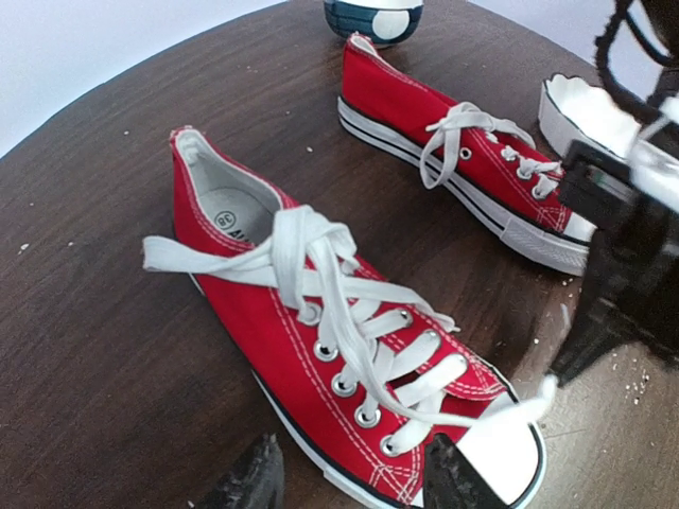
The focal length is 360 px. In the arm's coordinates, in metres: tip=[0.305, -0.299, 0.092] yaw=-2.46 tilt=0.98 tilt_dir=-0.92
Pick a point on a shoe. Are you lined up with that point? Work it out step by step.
Shoe: at (465, 151)
Spot straight below the gripper: (345, 454)
Gap right in the picture ~ 0.075 m
Gap up in the picture ~ 0.175 m
Picture right, in the arm's axes = (cos(yaw), sin(yaw)) = (cos(-2.46), sin(-2.46)) = (-0.777, -0.630)
Picture up, in the arm's axes = (-sin(yaw), cos(yaw)) = (0.630, -0.777)
Move = gap right * picture right + gap up * picture up = 0.075 * (-0.777, -0.630) + 0.175 * (0.630, -0.777) = (0.052, -0.183) m
New position = tip + move = (0.305, -0.299) + (0.052, -0.183) = (0.357, -0.482) m
Distance to move = sqrt(0.052**2 + (-0.183)**2) = 0.190 m
Lined up (within 0.02 m)? 0.190 >= 0.02, so no
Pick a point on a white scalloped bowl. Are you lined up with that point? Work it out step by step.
White scalloped bowl: at (578, 110)
Spot straight below the gripper: (345, 454)
Gap right in the picture ~ 0.246 m
Gap up in the picture ~ 0.301 m
Picture right, in the arm's axes = (cos(yaw), sin(yaw)) = (cos(-2.46), sin(-2.46)) = (-0.777, -0.630)
Picture up, in the arm's axes = (-sin(yaw), cos(yaw)) = (0.630, -0.777)
Move = gap right * picture right + gap up * picture up = 0.246 * (-0.777, -0.630) + 0.301 * (0.630, -0.777) = (-0.002, -0.389) m
New position = tip + move = (0.305, -0.299) + (-0.002, -0.389) = (0.303, -0.688) m
Distance to move = sqrt((-0.002)**2 + (-0.389)**2) = 0.389 m
Lined up (within 0.02 m)? 0.389 >= 0.02, so no
